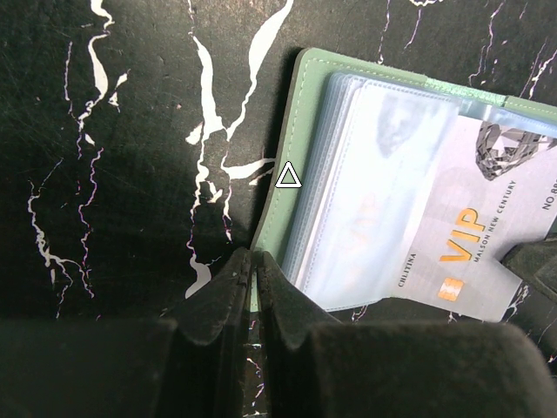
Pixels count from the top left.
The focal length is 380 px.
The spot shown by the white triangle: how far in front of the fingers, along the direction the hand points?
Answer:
1.7 cm
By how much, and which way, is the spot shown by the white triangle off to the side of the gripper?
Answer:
right by 1.3 cm
